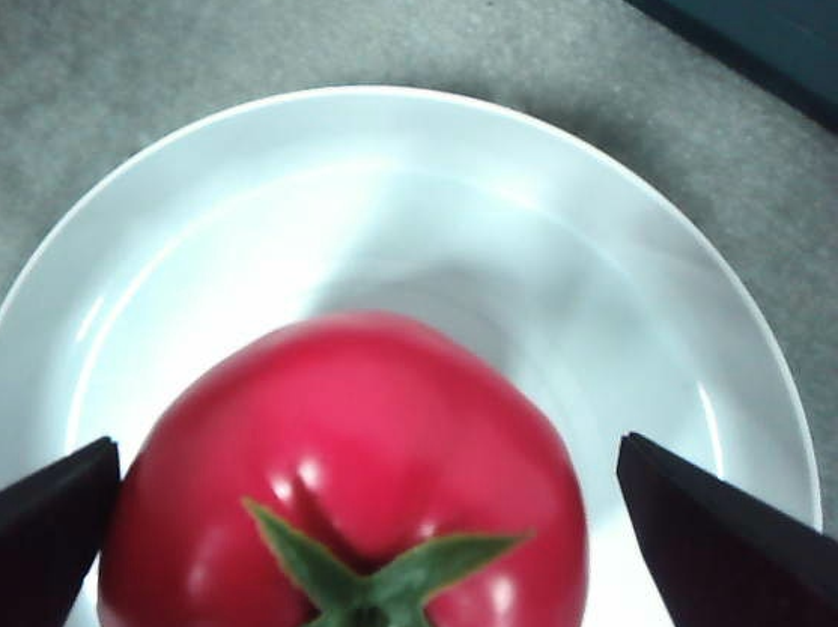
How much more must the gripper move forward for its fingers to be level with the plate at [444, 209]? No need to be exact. approx. 0.05 m
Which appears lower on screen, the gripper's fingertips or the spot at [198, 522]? the spot at [198, 522]
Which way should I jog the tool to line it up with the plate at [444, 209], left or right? right
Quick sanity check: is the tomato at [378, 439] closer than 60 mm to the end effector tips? yes
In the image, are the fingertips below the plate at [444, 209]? yes
